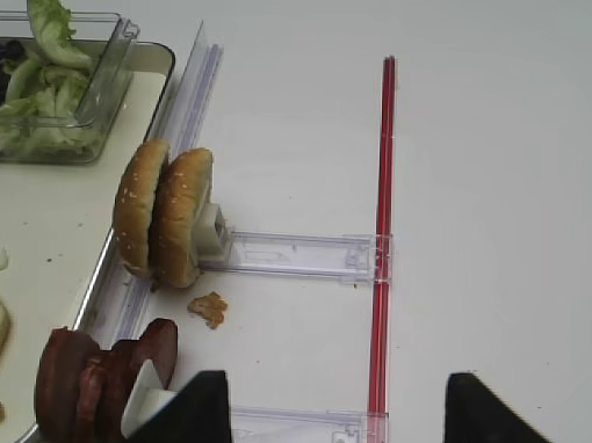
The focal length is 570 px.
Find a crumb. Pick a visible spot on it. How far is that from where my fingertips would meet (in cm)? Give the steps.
Where the fingertips would meet: pixel (337, 416), depth ≈ 11.9 cm
Crumb: pixel (210, 306), depth ≈ 37.7 cm
Ahead = object depth − fingertip depth = 37.7 − 11.9 = 25.8 cm
Right of the fingertips ≈ -8.5 cm
Down from the fingertips ≈ -0.2 cm
Total distance = √(ahead² + right² + down²) = √(25.8² + (-8.5)² + (-0.2)²) = 27.2 cm
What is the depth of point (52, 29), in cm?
45.3
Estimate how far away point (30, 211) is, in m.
0.420
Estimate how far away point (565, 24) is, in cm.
55.3
